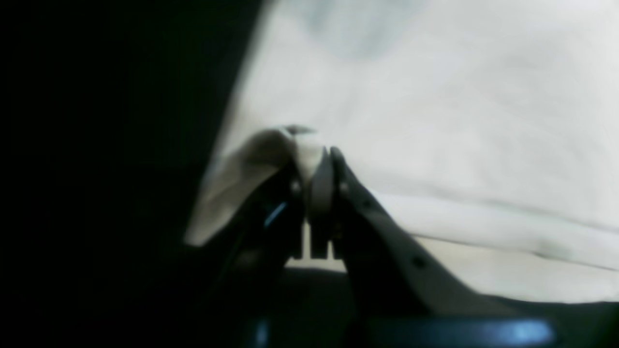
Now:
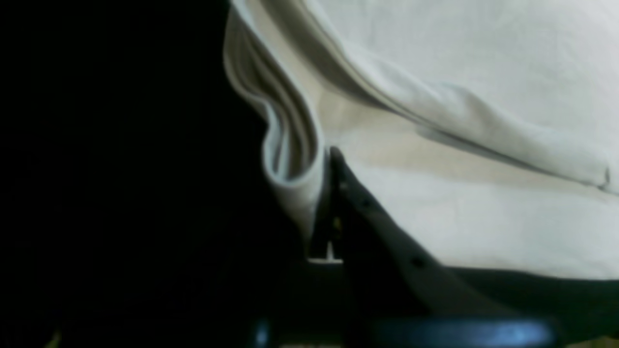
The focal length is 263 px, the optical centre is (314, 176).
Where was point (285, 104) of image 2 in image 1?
out of view
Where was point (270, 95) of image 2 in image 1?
out of view
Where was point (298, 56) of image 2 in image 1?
out of view
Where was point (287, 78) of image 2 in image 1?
out of view
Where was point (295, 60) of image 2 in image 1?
out of view
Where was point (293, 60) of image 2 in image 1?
out of view
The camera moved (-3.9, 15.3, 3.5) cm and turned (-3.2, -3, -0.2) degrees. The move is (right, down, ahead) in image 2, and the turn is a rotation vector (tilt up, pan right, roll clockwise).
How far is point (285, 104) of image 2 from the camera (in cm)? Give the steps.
Same point in image 1: out of view, so can't triangulate
Estimated depth ≈ 11.3 cm
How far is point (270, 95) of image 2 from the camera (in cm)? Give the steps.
Same point in image 1: out of view, so can't triangulate
Estimated depth ≈ 11.4 cm
